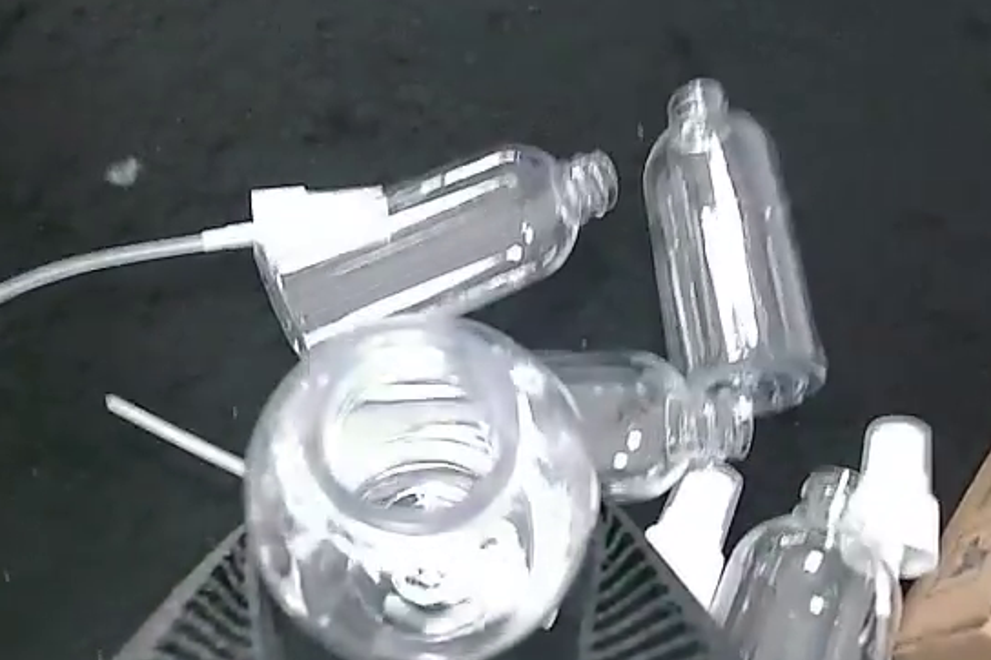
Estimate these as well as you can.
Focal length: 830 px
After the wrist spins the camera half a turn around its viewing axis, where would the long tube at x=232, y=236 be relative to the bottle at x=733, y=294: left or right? Right.
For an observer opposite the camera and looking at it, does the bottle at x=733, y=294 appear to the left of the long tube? Yes.
